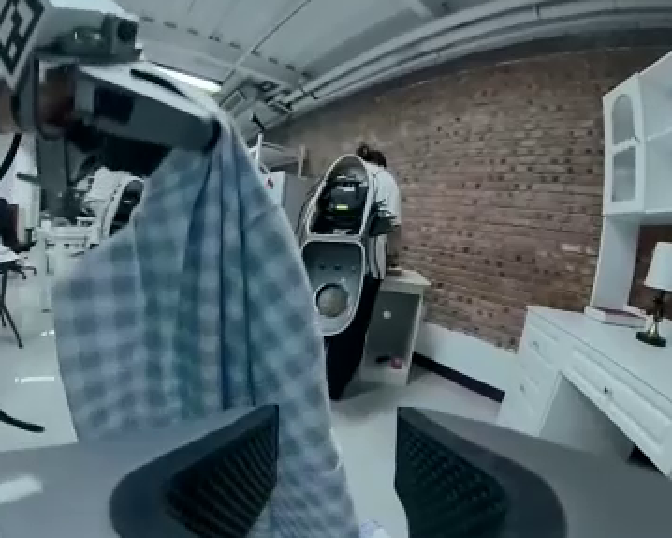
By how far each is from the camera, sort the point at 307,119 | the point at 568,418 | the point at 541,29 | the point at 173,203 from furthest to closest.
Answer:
1. the point at 307,119
2. the point at 541,29
3. the point at 568,418
4. the point at 173,203

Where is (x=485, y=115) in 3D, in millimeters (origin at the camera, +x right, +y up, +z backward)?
(1084, 1102, -1754)

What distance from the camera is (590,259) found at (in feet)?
4.37

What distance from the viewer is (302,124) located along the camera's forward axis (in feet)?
11.24

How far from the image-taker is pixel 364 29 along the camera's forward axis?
2104 mm

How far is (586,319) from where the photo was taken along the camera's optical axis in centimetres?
106.6

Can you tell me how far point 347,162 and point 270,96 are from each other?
266.8 centimetres

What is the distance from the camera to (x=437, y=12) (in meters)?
1.60

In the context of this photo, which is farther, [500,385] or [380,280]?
[500,385]

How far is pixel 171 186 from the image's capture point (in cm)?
16.0

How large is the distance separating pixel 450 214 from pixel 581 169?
0.94 m

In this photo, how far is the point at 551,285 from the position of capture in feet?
4.94

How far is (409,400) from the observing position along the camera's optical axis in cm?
167.0

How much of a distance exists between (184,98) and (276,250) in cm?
11.8

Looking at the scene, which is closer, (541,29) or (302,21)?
(541,29)

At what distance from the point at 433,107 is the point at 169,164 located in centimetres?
244.3

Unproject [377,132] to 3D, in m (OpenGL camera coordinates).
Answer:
(0.392, 1.295, -2.511)

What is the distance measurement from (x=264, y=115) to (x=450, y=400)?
4018 millimetres

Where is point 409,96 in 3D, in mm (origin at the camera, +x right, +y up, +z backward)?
(648, 1517, -2226)

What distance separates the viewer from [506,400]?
127.3cm

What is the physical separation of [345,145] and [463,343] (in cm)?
221.8

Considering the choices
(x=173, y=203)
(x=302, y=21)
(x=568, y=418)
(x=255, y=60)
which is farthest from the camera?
(x=255, y=60)
